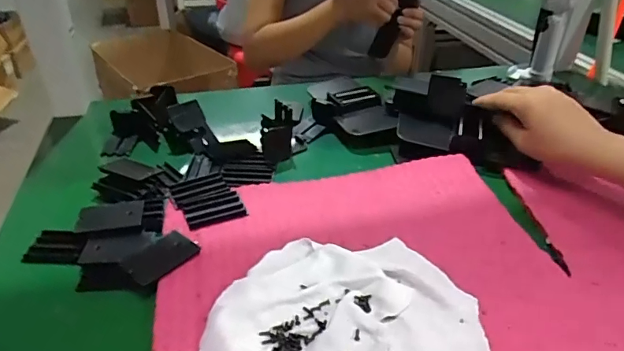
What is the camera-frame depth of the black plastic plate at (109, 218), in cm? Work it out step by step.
Edge pixels: (76, 221), (142, 213)
Physical size across the view: about 6.0 cm
Size in the image = sqrt((142 - 76)^2 + (221 - 213)^2) = 66 px
Focal length: about 460 px
Distance = focal length * physical size / size in the image = 460 * 6.0 / 66 = 41.8 cm
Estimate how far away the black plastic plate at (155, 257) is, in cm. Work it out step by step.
Edge pixels: (131, 277), (194, 241)
Physical size across the view: about 5.9 cm
Size in the image = sqrt((194 - 131)^2 + (277 - 241)^2) = 73 px
Distance = focal length * physical size / size in the image = 460 * 5.9 / 73 = 37.2 cm
